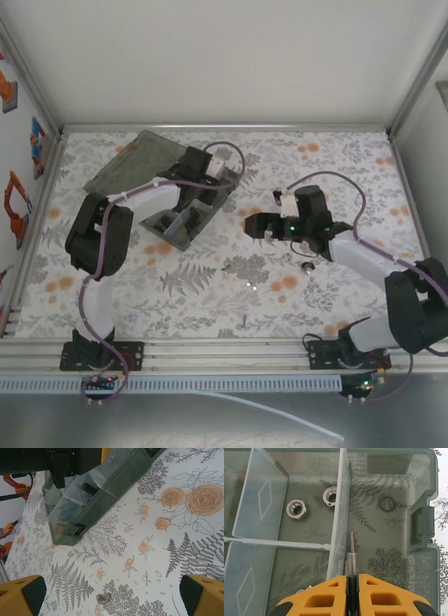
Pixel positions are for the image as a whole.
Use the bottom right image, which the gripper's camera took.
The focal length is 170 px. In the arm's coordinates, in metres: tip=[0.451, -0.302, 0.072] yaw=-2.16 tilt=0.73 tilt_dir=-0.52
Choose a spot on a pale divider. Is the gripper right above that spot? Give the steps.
Pale divider: pixel (341, 496)
Where the gripper would land: (352, 584)
Offset right in the image ≈ -0.007 m
Offset up in the image ≈ 0.055 m
Image right, in the arm's axes = (cos(yaw), sin(yaw)) = (cos(-2.16), sin(-2.16)) = (-0.556, -0.831)
Image up, in the arm's axes = (-sin(yaw), cos(yaw)) = (0.831, -0.556)
Move = offset right × image right + offset up × image up = -0.007 × (-0.556, -0.831) + 0.055 × (0.831, -0.556) = (0.050, -0.025) m
New position = tip + move = (0.451, -0.302) + (0.050, -0.025) = (0.501, -0.327) m
Length of the move = √(0.050² + (-0.025)²) = 0.056 m
Lined up (within 0.02 m)? 0.056 ≥ 0.02, so no
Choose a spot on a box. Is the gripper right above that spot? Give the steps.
Box: pixel (419, 483)
Where the gripper would land: (352, 584)
Offset right in the image ≈ 0.056 m
Offset up in the image ≈ 0.077 m
Image right, in the arm's axes = (cos(yaw), sin(yaw)) = (cos(-2.16), sin(-2.16)) = (-0.556, -0.831)
Image up, in the arm's axes = (-sin(yaw), cos(yaw)) = (0.831, -0.556)
Move = offset right × image right + offset up × image up = 0.056 × (-0.556, -0.831) + 0.077 × (0.831, -0.556) = (0.033, -0.089) m
New position = tip + move = (0.451, -0.302) + (0.033, -0.089) = (0.484, -0.391) m
Length of the move = √(0.033² + (-0.089)²) = 0.095 m
Lined up (within 0.02 m)? 0.095 ≥ 0.02, so no
